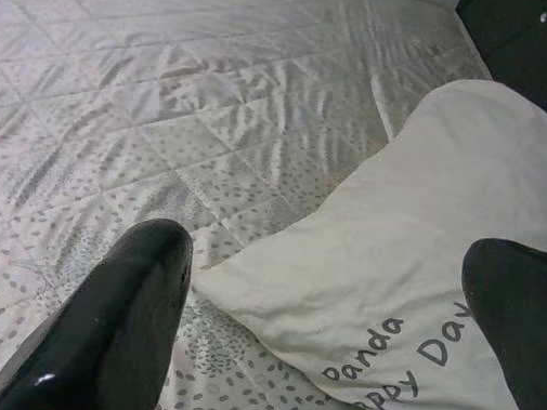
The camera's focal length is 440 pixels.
Operator: Find the distance between the spot at pixel x=279, y=52 and the camera. (Unit: m) Round it. Leave out the unit.
Robot: 0.90
Operator: In terms of depth, which comes first from the camera: the spot at pixel x=531, y=401 or the spot at pixel x=138, y=74?
Robot: spot at pixel x=531, y=401
Operator: What's nearer the camera in this picture, the spot at pixel x=508, y=264 or the spot at pixel x=174, y=49?
Robot: spot at pixel x=508, y=264
